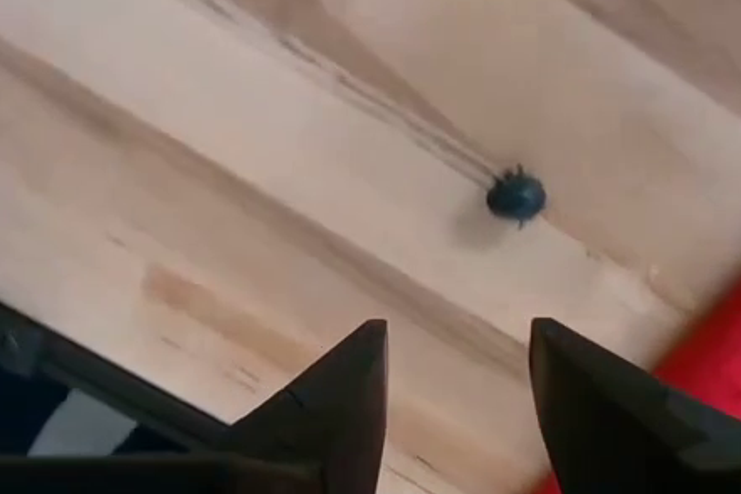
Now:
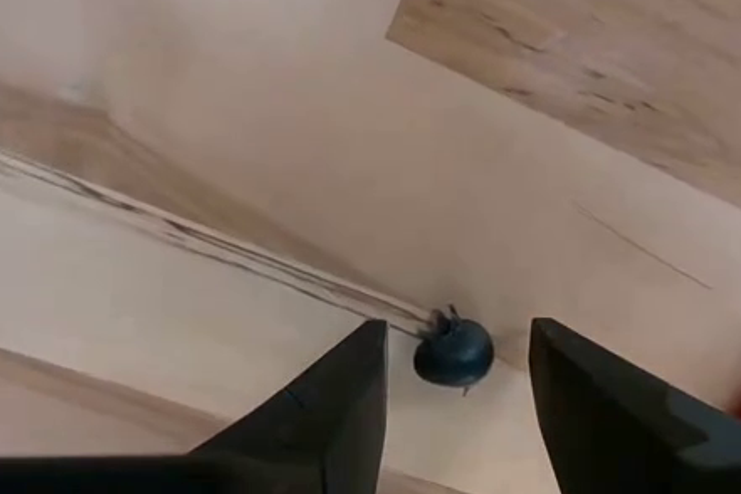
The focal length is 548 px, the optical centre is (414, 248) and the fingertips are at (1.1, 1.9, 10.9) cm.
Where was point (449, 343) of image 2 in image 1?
[515, 183]
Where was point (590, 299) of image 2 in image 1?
[619, 177]
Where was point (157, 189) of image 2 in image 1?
[335, 48]
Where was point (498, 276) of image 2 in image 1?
[555, 147]
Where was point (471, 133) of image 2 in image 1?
[552, 35]
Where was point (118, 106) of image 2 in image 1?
out of view
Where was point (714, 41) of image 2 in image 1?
out of view
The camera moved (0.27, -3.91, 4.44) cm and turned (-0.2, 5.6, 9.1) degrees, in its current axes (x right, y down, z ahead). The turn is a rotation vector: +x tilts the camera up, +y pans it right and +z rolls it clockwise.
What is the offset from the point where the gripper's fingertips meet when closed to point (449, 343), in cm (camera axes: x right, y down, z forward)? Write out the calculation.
In image 1: (515, 183)
Lens distortion: small
Without the rotation = (515, 183) rotated by (0.2, -5.6, -9.1) degrees = (449, 171)
Shift in y = 171 − 343 = -172 px
Pixels from centre = 171 − 248 = -77 px
Depth = (focal length × move down − pixels from centre × move ahead) / shift = (548 × (-3.91) − (-77) × 4.44) / (-172) = (-2142.68 − (-341.88)) / (-172) = -1800.8 / (-172) = 10.5 cm
Right of the camera = (x − centre x) × depth / focal length = (449 − 414) × 10.5 / 548 = 0.7 cm
Down from the camera = (y − centre y) × depth / focal length = (343 − 248) × 10.5 / 548 = 1.8 cm
From the fingertips = (right, down, depth) − fingertips = (0.7, 1.8, 10.5) − (1.1, 1.9, 10.9) = (-0.4, -0.1, -0.4) cm
Between the fingers? yes
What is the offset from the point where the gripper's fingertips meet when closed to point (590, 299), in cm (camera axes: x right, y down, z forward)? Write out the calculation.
In image 1: (619, 177)
Lens distortion: small
Without the rotation = (619, 177) rotated by (0.2, -5.6, -9.1) degrees = (547, 151)
Shift in y = 151 − 299 = -148 px
Pixels from centre = 151 − 248 = -97 px
Depth = (focal length × move down − pixels from centre × move ahead) / shift = (548 × (-3.91) − (-97) × 4.44) / (-148) = (-2142.68 − (-430.68)) / (-148) = -1712 / (-148) = 11.6 cm
Right of the camera = (x − centre x) × depth / focal length = (590 − 414) × 11.6 / 548 = 3.7 cm
Down from the camera = (y − centre y) × depth / focal length = (299 − 248) × 11.6 / 548 = 1.1 cm
From the fingertips = (right, down, depth) − fingertips = (3.7, 1.1, 11.6) − (1.1, 1.9, 10.9) = (2.6, -0.8, 0.7) cm
Between the fingers? maybe
